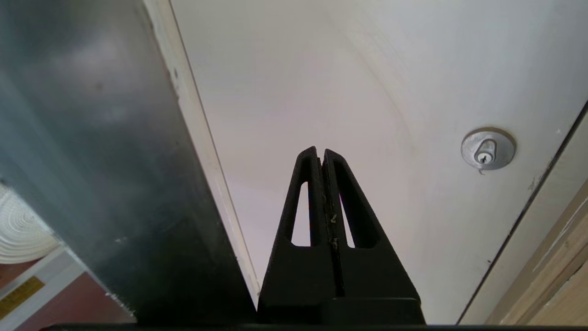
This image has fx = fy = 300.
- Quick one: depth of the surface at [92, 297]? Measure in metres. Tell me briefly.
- The surface at [92, 297] lies at roughly 0.655 metres from the camera.
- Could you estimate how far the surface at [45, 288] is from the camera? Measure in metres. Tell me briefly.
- Seen from the camera, the surface at [45, 288] lies at a depth of 0.564 metres.
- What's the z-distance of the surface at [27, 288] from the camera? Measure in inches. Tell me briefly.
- Relative to the camera, the surface at [27, 288] sits at a depth of 21.3 inches.
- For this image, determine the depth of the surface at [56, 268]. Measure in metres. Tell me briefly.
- Relative to the camera, the surface at [56, 268] sits at a depth of 0.574 metres.
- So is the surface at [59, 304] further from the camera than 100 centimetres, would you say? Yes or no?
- No.
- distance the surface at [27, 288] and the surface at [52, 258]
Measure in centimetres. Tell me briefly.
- The surface at [27, 288] and the surface at [52, 258] are 5.7 centimetres apart.
